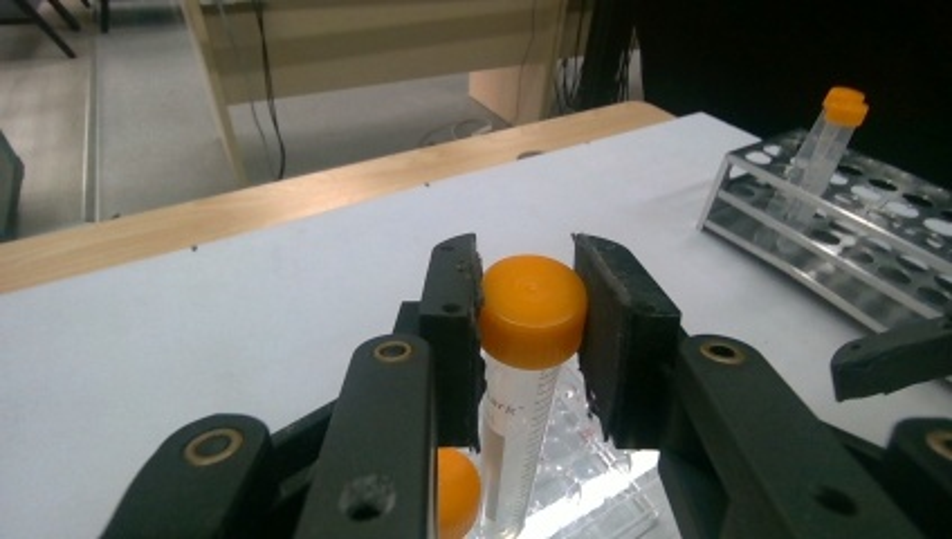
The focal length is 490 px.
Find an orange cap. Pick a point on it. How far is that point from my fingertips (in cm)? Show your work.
Where the fingertips would meet: at (519, 278), depth ≈ 11.2 cm
Orange cap: at (533, 290), depth ≈ 9.6 cm
Forward = object depth - fingertip depth = 9.6 - 11.2 = -1.6 cm
Right of the fingertips ≈ 0.1 cm
Down from the fingertips ≈ 0.2 cm
Straight-line distance = sqrt(forward^2 + right^2 + down^2) = sqrt((-1.6)^2 + 0.1^2 + 0.2^2) = 1.6 cm
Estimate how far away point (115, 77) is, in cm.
245.1
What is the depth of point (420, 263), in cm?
36.8
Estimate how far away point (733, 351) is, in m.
0.073
